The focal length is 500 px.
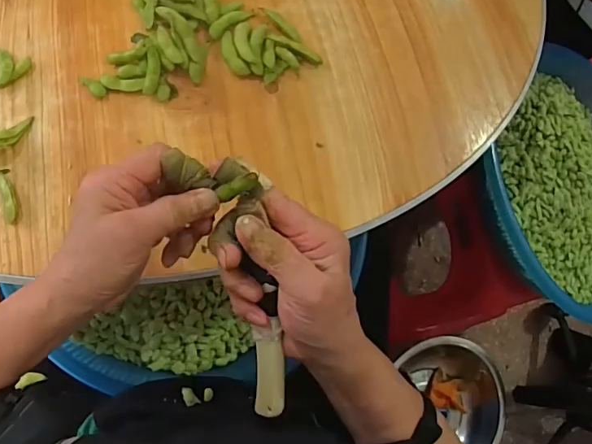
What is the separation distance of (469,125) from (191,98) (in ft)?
0.89

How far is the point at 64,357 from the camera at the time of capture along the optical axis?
46.4cm

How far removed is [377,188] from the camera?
0.43 m

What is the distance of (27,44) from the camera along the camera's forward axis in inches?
15.64

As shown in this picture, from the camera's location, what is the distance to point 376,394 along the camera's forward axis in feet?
1.09

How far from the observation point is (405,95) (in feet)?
1.54

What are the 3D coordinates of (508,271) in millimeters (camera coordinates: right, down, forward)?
(340, 64, 737)

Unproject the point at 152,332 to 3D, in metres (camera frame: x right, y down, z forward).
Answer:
(-0.164, 0.128, 0.550)

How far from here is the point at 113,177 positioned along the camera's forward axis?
0.28 metres

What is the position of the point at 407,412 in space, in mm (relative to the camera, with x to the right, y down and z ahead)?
(88, 132, 342)

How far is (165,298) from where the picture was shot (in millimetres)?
565

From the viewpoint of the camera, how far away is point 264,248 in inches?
11.69

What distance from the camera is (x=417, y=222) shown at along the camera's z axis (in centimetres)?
132.2
